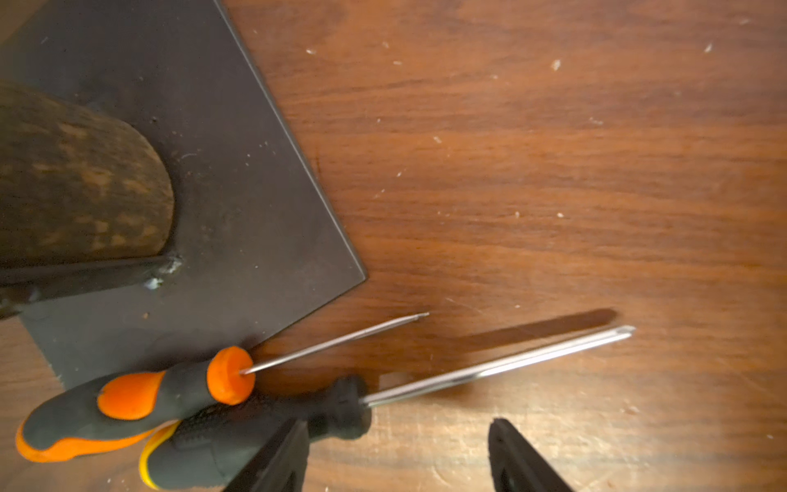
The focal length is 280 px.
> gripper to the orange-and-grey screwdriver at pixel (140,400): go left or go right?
left
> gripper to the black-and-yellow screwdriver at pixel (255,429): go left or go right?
left
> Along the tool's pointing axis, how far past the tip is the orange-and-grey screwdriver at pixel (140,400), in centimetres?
0.5
